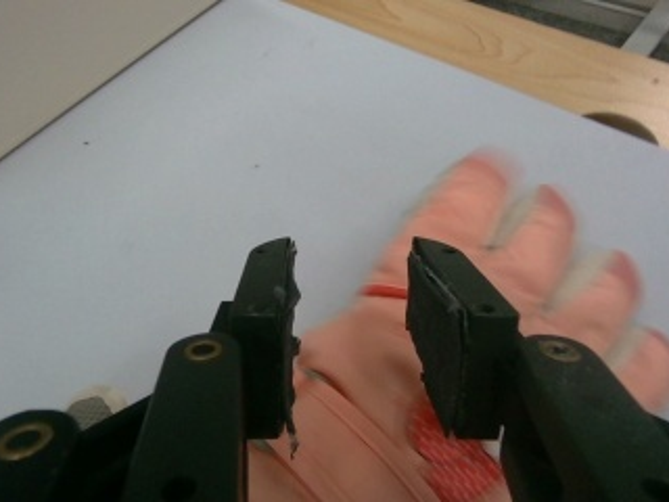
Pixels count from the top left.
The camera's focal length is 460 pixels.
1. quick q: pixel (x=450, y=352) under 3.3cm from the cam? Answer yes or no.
no
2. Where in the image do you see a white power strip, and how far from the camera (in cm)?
no white power strip in view
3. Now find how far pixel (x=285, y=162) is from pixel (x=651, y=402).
about 19.7cm
